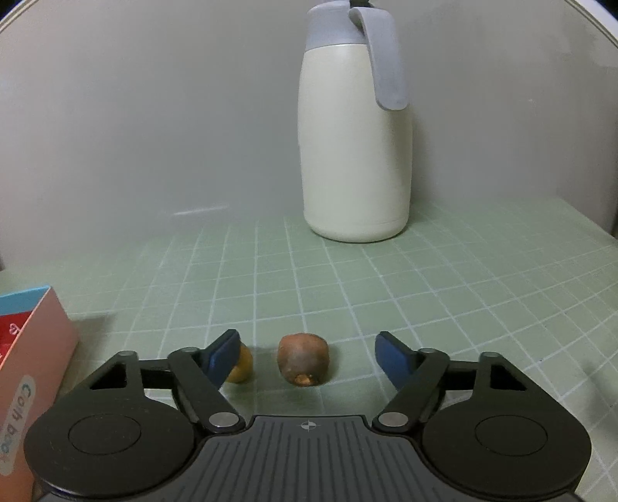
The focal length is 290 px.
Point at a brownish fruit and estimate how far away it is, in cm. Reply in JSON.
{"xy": [303, 360], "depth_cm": 15.3}
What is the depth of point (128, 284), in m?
0.272
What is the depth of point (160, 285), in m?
0.269
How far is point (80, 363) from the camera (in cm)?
17.3
